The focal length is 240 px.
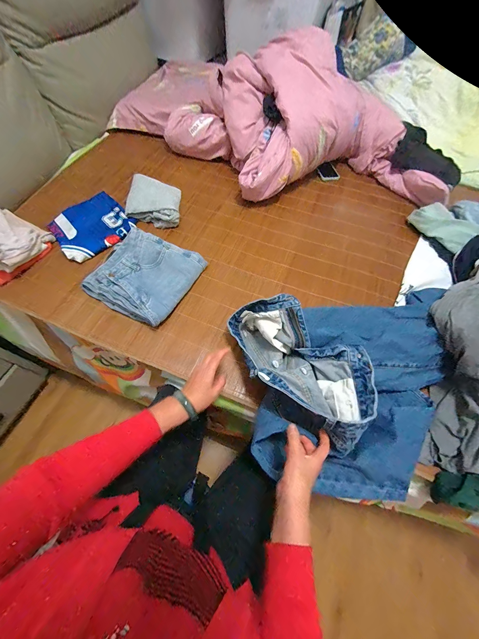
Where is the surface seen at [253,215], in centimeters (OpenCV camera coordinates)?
(5.0, -37.1, 86.5)

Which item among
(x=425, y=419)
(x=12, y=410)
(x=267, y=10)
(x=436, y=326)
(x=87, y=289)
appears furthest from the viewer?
(x=267, y=10)

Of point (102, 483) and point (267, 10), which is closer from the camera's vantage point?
point (102, 483)

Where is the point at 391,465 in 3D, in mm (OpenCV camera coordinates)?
(302, 292, 484)

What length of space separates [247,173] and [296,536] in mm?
943

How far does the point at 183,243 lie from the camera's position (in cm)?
79.9

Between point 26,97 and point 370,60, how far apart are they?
4.787 ft

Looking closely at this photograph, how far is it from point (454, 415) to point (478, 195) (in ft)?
3.365

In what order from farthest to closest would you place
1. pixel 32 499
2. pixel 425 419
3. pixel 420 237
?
pixel 420 237, pixel 425 419, pixel 32 499

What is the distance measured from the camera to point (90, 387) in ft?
3.808

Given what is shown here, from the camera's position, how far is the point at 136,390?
0.800 meters

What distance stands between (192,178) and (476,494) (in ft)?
4.118

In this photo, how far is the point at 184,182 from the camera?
3.238ft

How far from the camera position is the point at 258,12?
109.4cm

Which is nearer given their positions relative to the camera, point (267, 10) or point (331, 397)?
point (331, 397)

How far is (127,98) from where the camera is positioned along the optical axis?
3.381ft

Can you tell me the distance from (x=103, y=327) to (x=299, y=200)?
81.8 centimetres

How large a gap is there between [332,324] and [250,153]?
0.674 metres

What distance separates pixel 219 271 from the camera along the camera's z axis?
0.745 m

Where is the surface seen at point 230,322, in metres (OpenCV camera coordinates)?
(-0.024, 0.009, 0.622)

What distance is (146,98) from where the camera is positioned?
1.050 m

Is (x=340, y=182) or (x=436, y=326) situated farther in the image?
(x=340, y=182)

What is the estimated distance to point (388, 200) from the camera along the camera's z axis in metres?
0.967
